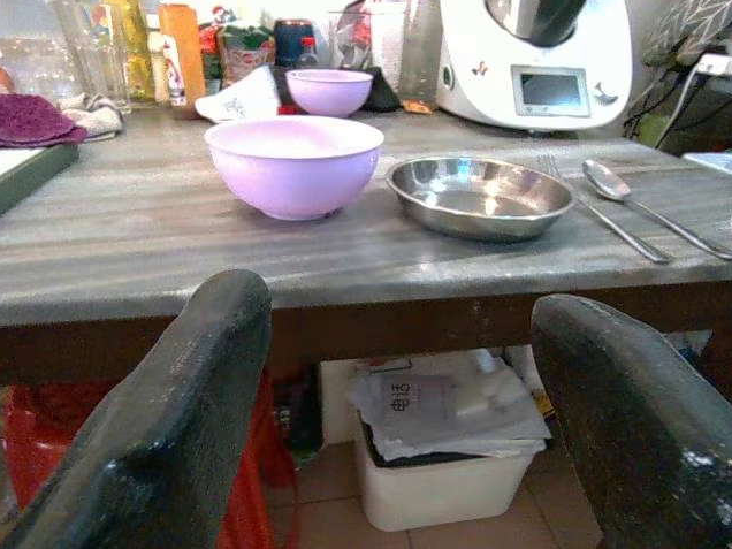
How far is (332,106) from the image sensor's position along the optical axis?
2.372ft

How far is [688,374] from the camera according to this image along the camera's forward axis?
2.59 inches

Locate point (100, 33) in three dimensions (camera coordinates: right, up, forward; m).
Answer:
(-0.394, 0.358, 0.696)

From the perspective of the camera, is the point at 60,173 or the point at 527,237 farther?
the point at 60,173

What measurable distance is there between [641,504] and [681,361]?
0.02 m

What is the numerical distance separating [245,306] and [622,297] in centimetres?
34.2

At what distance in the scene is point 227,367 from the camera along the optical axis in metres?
0.07

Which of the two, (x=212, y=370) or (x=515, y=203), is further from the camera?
(x=515, y=203)

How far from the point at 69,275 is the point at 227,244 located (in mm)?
103

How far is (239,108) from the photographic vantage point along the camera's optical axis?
718 millimetres

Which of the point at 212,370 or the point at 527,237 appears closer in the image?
the point at 212,370

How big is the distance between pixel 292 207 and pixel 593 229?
0.839 ft

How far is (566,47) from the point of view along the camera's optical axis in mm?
713

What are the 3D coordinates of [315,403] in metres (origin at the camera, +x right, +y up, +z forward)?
(-0.108, -0.281, 1.024)

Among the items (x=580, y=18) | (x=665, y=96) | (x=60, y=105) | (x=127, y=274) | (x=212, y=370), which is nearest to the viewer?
(x=212, y=370)

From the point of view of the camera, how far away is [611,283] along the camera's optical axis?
1.128ft

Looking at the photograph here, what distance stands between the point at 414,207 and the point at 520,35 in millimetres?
505

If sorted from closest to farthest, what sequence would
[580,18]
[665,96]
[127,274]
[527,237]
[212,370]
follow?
1. [212,370]
2. [127,274]
3. [527,237]
4. [580,18]
5. [665,96]

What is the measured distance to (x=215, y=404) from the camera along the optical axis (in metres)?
0.07

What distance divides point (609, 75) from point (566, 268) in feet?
1.73

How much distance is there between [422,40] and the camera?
85.5 cm

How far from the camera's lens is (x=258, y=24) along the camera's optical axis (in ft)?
2.45

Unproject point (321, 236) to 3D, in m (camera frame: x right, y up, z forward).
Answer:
(-0.034, 0.030, 0.367)
